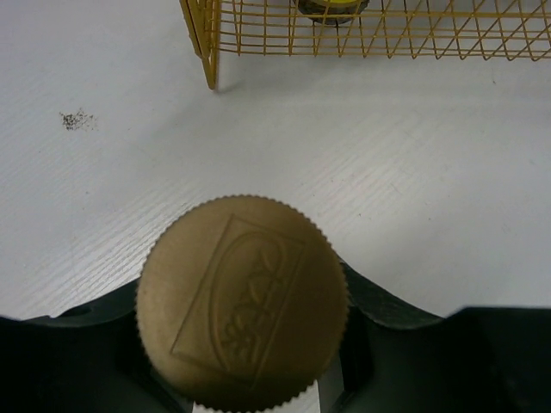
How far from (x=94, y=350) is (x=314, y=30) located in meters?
0.230

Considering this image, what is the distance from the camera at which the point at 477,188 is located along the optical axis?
8.14 inches

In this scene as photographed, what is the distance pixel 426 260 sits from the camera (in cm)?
19.8

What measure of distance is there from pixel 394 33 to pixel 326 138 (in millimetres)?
89

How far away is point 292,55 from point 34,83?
0.543 ft

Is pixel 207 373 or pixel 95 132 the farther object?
pixel 95 132

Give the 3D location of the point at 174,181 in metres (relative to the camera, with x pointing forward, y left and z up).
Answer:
(0.202, 0.059, 0.019)

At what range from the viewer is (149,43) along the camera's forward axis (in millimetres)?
218

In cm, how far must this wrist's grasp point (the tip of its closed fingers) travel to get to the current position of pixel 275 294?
9.0

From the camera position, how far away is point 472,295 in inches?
7.67

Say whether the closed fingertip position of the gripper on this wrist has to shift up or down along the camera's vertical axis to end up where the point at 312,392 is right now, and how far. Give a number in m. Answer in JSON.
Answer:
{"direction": "down", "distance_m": 0.082}

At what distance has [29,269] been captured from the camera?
0.625 ft

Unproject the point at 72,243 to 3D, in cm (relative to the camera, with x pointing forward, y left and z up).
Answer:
(19.4, 11.6, -1.8)

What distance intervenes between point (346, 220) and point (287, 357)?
0.150 m

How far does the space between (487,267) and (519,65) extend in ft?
0.453

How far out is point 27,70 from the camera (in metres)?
0.212

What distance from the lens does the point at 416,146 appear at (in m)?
0.210

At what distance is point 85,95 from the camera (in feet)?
0.689

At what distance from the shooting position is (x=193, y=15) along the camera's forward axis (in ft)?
0.474

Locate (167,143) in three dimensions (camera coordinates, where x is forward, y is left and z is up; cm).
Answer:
(20.6, 6.4, 4.2)

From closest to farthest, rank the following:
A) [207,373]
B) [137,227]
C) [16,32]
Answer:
[207,373] < [137,227] < [16,32]

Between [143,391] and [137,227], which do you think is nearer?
[143,391]

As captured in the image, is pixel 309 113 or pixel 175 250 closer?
pixel 175 250

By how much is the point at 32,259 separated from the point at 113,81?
0.389 feet

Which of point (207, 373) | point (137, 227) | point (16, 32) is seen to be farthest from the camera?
point (16, 32)

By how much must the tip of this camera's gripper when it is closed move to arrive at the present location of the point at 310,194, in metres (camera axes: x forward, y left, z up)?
(0.053, -0.028, 0.028)

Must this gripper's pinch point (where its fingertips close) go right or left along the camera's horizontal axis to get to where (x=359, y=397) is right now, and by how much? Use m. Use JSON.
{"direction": "right", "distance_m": 0.024}
